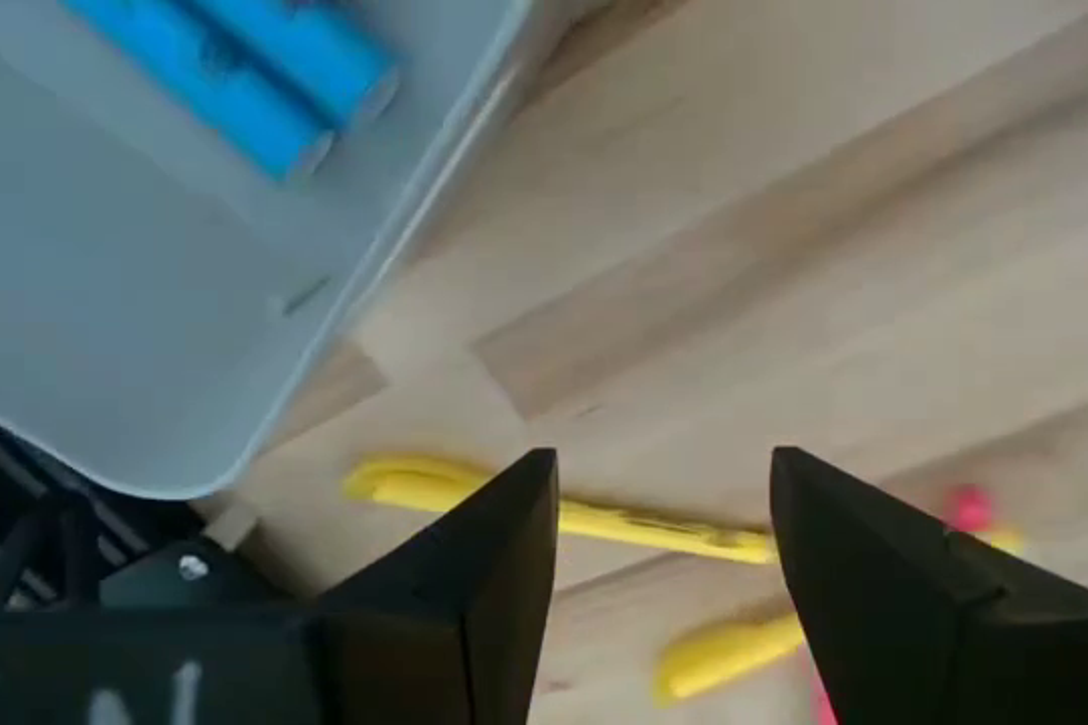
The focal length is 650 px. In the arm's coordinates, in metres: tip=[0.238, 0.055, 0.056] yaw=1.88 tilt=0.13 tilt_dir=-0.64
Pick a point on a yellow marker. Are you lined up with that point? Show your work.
Yellow marker: at (714, 655)
Where the gripper would land: (677, 326)
Offset right in the image ≈ 0.018 m
Offset up in the image ≈ -0.119 m
Image right, in the arm's axes = (cos(yaw), sin(yaw)) = (cos(1.88), sin(1.88)) = (-0.304, 0.953)
Image up, in the arm's axes = (-sin(yaw), cos(yaw)) = (-0.953, -0.304)
Move = offset right * image right + offset up * image up = 0.018 * (-0.304, 0.953) + (-0.119) * (-0.953, -0.304) = (0.108, 0.053) m
Goal = tip + move = (0.238, 0.055) + (0.108, 0.053) = (0.346, 0.108) m
Distance to move = sqrt(0.108^2 + 0.053^2) = 0.120 m
Lined up (within 0.02 m)? 0.120 >= 0.02, so no
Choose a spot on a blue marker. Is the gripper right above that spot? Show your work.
Blue marker: at (186, 51)
Where the gripper would land: (677, 326)
Offset right in the image ≈ -0.108 m
Offset up in the image ≈ 0.068 m
Image right, in the arm's axes = (cos(yaw), sin(yaw)) = (cos(1.88), sin(1.88)) = (-0.304, 0.953)
Image up, in the arm's axes = (-sin(yaw), cos(yaw)) = (-0.953, -0.304)
Move = offset right * image right + offset up * image up = -0.108 * (-0.304, 0.953) + 0.068 * (-0.953, -0.304) = (-0.032, -0.124) m
Goal = tip + move = (0.238, 0.055) + (-0.032, -0.124) = (0.206, -0.069) m
Distance to move = sqrt((-0.032)^2 + (-0.124)^2) = 0.128 m
Lined up (within 0.02 m)? 0.128 >= 0.02, so no
